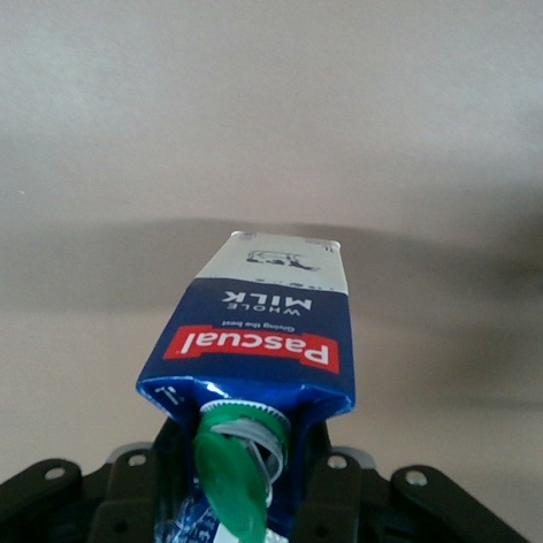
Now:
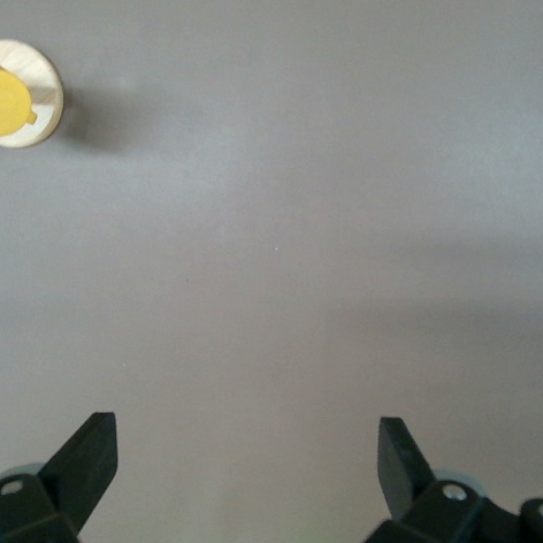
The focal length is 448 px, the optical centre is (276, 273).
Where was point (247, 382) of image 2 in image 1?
[3, 375]
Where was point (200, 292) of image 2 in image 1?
out of view
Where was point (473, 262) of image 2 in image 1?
[313, 224]
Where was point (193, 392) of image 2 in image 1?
out of view
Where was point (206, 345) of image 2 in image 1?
out of view
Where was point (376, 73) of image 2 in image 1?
out of view
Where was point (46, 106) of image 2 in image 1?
out of view
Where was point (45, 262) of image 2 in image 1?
out of view
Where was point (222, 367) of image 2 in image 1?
out of view
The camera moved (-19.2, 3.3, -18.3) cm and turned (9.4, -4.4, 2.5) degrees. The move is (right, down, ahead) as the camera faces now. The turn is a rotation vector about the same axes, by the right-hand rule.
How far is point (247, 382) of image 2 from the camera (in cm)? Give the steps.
In image 1: (3, 375)
Lens distortion: small
With the camera's turn undone = (3, 375) rotated by (-9.4, 4.4, -2.5) degrees = (41, 461)
Shift in x = 41 - 247 = -206 px
Pixels from centre = 41 - 276 = -235 px
Depth = (focal length * move right - pixels from centre * move ahead) / shift = (448 * (-19.2) - (-235) * (-18.3)) / (-206) = (-8601.6 - 4300.5) / (-206) = -12902.1 / (-206) = 62.6 cm
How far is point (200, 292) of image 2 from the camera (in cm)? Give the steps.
In image 1: out of view, so can't triangulate
Depth by eye ~ 60.1 cm
